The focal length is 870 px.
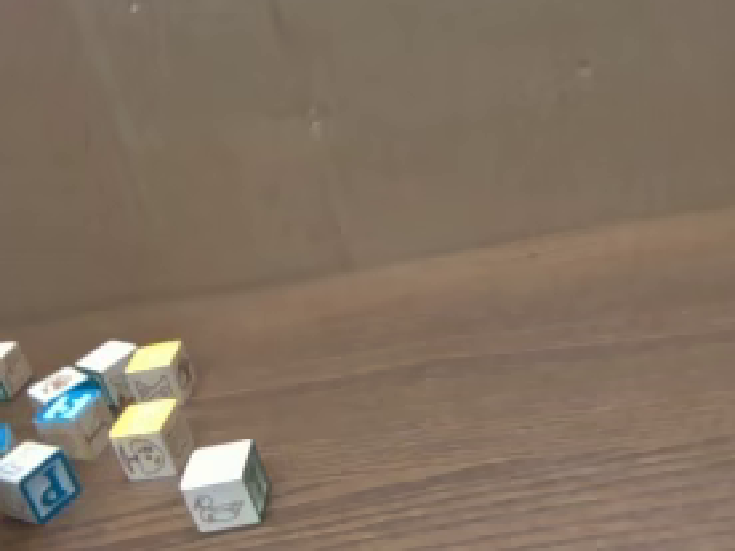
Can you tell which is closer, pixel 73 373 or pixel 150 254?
pixel 73 373

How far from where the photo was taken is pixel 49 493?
464 millimetres

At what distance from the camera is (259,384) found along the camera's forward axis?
21.16 inches

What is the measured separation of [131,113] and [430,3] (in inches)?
9.24

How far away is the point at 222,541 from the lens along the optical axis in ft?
1.34

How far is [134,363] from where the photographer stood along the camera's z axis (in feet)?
1.76

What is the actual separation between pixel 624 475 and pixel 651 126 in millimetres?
292

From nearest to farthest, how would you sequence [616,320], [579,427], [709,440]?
[709,440], [579,427], [616,320]

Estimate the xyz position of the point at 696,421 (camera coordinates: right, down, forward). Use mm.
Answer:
(154, 69, 395)

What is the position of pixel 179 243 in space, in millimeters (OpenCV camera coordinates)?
(-146, -25, 688)

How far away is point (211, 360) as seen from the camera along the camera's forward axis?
585 mm

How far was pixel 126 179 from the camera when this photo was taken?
0.67 metres

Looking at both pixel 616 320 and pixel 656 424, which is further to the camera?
pixel 616 320

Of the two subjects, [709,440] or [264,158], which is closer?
[709,440]

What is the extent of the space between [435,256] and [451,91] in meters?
0.12

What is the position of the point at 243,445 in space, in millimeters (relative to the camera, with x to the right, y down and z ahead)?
(-59, 82, 419)

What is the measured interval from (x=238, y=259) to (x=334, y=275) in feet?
0.26

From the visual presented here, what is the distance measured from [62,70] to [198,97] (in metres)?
0.10

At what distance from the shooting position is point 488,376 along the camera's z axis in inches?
18.82

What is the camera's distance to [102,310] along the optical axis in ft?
2.36

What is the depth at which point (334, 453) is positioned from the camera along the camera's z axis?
45.1 centimetres

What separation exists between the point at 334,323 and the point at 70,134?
0.839 ft

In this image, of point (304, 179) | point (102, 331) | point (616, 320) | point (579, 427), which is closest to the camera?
point (579, 427)
